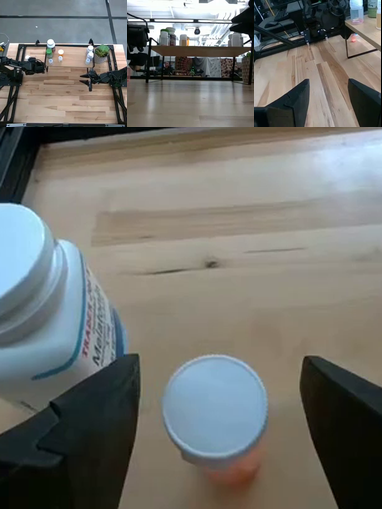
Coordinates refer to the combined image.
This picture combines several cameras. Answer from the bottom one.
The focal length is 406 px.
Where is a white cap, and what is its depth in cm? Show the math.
Position in the image: (215, 413)
Edges: (191, 360), (238, 455)
Span in the image = sqrt((238 - 191)^2 + (455 - 360)^2) = 106 px
Physical span: about 2.5 cm
Depth = focal length * physical span / span in the image = 406 * 2.5 / 106 = 9.6 cm
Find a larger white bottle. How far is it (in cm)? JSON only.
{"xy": [14, 308], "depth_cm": 10.5}
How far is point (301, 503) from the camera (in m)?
0.141
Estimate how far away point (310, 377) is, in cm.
10.0
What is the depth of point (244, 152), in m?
0.239
